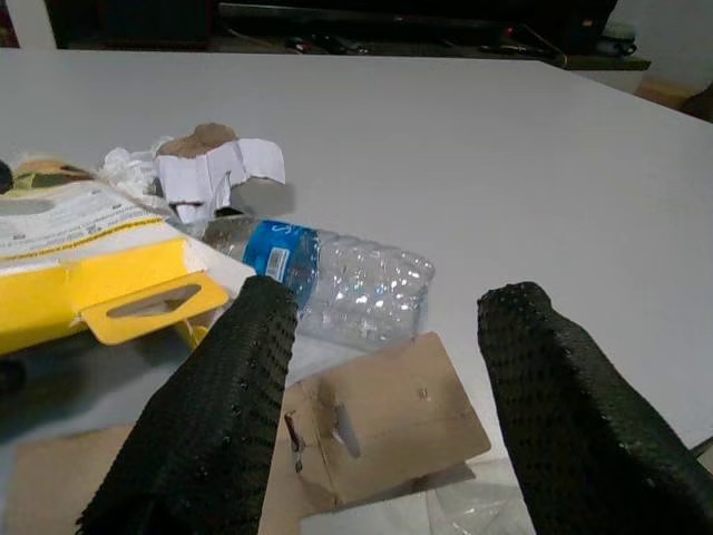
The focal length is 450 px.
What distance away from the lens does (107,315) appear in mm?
150

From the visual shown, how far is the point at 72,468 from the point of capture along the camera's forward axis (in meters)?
0.14

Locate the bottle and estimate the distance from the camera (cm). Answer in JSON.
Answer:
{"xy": [345, 279], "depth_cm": 21.3}

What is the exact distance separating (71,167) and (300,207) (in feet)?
0.47

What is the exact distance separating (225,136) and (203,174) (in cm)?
3.9

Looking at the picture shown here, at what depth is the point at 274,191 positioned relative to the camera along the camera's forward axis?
343 mm

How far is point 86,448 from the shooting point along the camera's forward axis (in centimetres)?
14.4

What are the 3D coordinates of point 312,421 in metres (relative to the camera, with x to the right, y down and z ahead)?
(-0.017, 0.061, 0.176)

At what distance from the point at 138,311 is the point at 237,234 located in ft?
0.24

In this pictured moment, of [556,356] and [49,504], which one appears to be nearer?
[556,356]

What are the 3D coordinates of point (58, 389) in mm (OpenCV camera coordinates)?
(-122, 52, 185)

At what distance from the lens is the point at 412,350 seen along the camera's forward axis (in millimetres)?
205

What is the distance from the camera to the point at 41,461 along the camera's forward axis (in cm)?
13.7

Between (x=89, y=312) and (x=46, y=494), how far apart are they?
5.3 centimetres

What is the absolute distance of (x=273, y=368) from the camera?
81 millimetres

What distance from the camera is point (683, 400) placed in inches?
8.64

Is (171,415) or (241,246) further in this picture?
(241,246)
